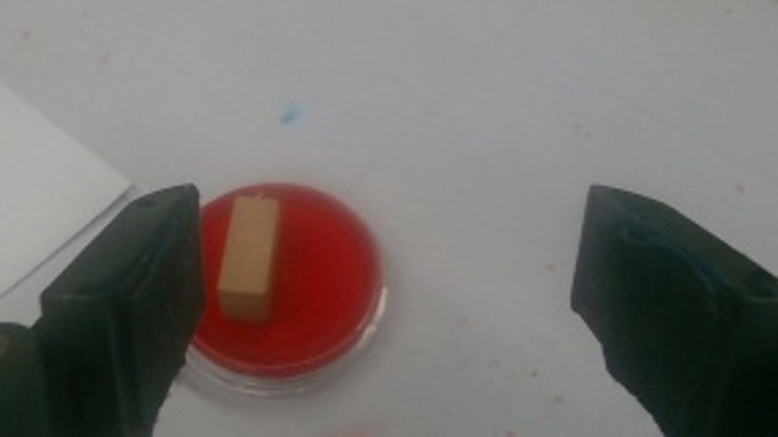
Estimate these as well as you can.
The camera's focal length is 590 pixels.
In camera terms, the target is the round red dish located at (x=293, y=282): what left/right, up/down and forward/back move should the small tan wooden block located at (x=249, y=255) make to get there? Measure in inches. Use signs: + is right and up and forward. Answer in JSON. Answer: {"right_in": 0.5, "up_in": -0.4, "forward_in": 0.8}
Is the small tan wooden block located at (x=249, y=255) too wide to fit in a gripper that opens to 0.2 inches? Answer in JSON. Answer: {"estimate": true}
